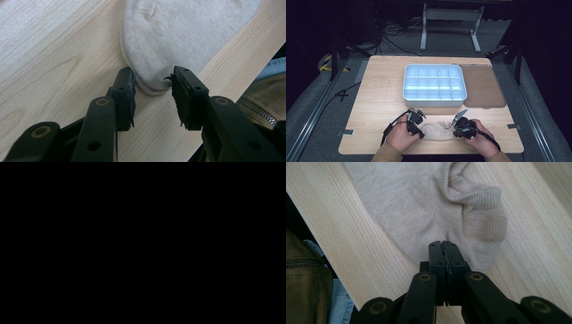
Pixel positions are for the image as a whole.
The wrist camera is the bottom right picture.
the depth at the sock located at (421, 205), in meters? 0.114 meters
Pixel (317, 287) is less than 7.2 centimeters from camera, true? no
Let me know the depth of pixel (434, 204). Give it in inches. 4.5 inches
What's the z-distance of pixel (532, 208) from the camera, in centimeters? 11.0 centimeters
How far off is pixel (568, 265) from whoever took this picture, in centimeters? 10.7 centimeters
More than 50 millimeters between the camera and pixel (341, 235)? yes
